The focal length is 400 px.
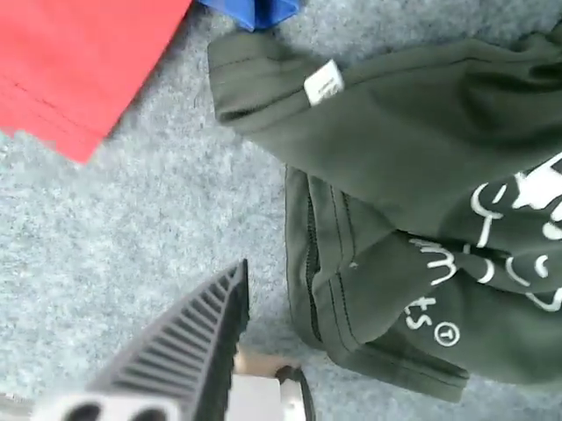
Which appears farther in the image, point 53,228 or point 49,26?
point 53,228

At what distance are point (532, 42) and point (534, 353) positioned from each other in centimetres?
15.1

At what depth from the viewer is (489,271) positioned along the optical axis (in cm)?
19.1

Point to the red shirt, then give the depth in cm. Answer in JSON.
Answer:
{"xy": [80, 61], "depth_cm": 14.4}

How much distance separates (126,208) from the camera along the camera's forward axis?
0.633 ft

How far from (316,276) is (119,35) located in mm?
135

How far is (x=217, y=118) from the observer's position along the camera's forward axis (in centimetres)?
17.6

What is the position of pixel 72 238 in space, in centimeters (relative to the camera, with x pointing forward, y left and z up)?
(19.8, 10.3, -1.3)

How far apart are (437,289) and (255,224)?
9.9 cm

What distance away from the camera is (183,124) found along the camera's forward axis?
0.589 ft

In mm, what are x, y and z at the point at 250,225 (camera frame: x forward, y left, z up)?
(200, 14, -7)

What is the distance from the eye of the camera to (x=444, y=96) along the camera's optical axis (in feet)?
0.558

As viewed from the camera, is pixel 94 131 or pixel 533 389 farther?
pixel 533 389

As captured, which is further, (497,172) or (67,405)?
(497,172)

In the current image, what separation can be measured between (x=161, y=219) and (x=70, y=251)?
0.050 meters

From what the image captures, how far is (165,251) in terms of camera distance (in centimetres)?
20.3

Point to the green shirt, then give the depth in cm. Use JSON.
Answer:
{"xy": [421, 132], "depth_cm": 17.0}

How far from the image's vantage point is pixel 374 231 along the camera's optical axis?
188mm

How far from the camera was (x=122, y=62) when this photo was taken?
145mm
